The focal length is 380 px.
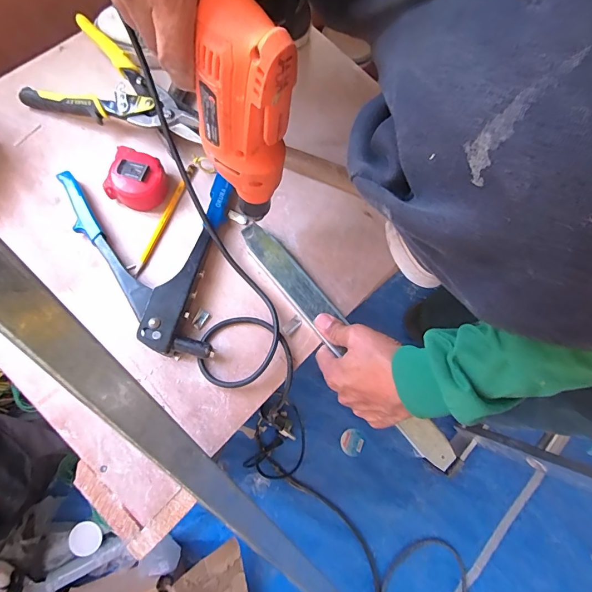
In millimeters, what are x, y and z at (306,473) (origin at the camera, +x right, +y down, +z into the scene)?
(28, 454, 976)

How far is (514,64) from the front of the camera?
13.2cm

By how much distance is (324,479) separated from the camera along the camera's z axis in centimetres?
97.1

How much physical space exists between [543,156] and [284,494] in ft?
3.301

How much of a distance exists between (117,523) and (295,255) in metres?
0.347

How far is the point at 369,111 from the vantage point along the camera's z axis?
0.250 meters

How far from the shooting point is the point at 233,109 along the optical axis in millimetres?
274

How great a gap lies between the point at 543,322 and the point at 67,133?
1.845 feet

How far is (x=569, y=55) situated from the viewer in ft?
0.384

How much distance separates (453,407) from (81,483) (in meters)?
0.369

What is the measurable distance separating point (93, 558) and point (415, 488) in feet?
2.532

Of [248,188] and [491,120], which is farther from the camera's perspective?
[248,188]

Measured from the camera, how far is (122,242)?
46.4 centimetres

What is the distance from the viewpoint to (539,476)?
1035 millimetres

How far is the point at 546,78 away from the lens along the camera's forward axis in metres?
0.120

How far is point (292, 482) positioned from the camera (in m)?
0.970

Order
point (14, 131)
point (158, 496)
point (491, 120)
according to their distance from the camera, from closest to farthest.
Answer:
point (491, 120), point (158, 496), point (14, 131)

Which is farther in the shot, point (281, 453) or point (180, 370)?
point (281, 453)

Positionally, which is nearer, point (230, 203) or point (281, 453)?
point (230, 203)

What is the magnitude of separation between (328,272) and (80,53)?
1.500 ft

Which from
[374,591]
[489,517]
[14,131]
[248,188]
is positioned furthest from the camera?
[489,517]

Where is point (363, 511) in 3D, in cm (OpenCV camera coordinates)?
(16.9, 54.2, 96.4)

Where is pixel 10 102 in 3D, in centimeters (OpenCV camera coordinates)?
(-36.8, -24.8, 49.6)
